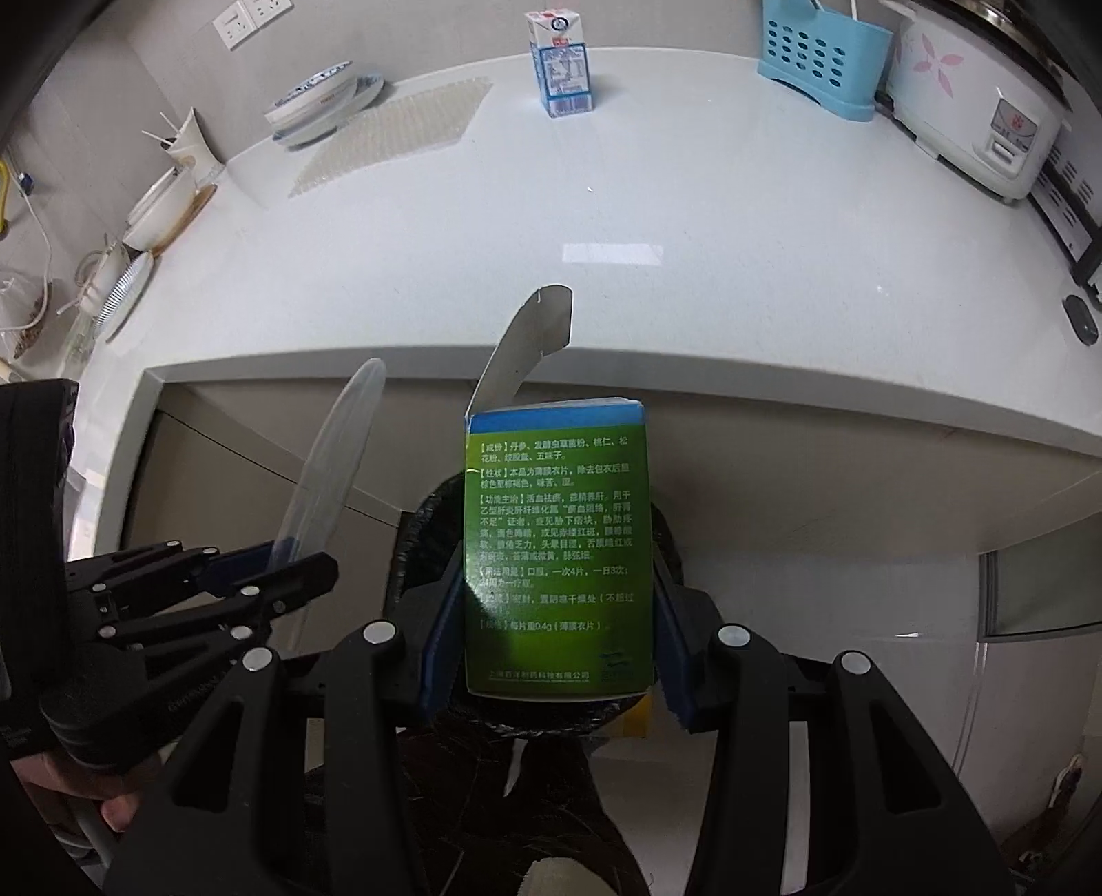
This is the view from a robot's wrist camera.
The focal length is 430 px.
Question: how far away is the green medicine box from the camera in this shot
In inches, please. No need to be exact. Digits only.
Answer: 4

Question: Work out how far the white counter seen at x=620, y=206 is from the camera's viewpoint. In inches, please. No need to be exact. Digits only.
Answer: 10

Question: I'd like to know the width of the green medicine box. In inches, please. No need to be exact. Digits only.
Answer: 2

